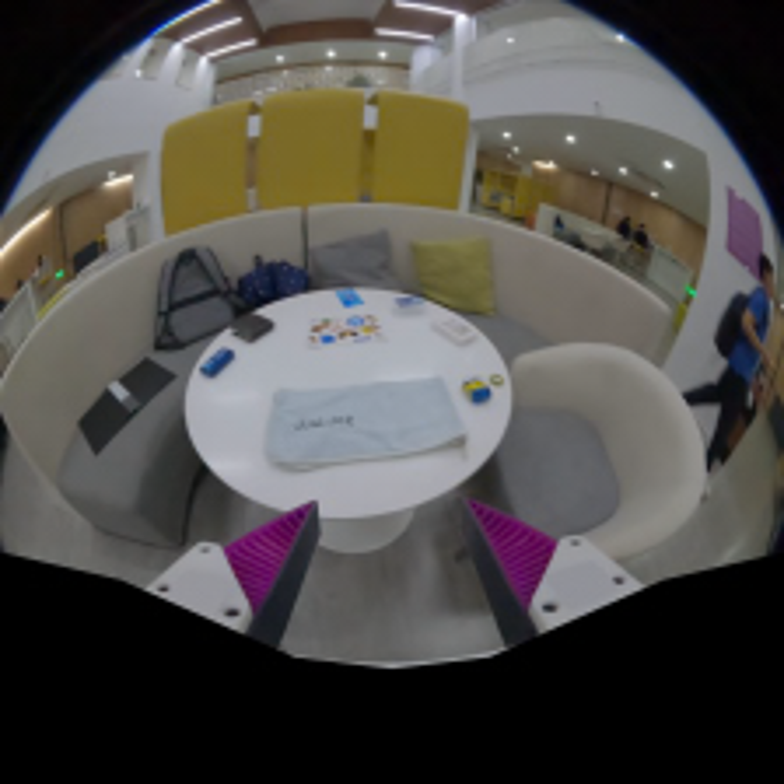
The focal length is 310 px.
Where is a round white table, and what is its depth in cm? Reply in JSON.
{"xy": [246, 439], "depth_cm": 54.5}
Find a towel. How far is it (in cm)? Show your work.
Location: (365, 421)
Endpoints: (269, 431), (461, 416)
Size in the image = sqrt((461 - 269)^2 + (431 - 416)^2) = 193 px
Actual size ≈ 38.3 cm
Distance = focal length * actual size / size in the image = 310 * 38.3 / 193 = 61.5 cm
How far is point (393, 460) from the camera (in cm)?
54.1
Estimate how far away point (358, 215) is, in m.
1.42
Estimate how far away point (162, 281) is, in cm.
104.8
